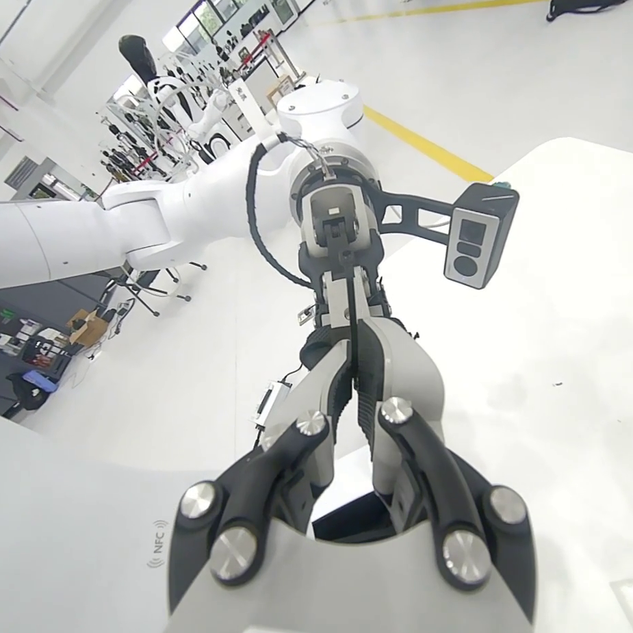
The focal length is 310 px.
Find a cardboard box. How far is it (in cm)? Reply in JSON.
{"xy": [94, 327], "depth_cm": 402.8}
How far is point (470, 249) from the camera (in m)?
0.214
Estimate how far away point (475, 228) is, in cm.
20.2
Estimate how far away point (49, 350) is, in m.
3.981
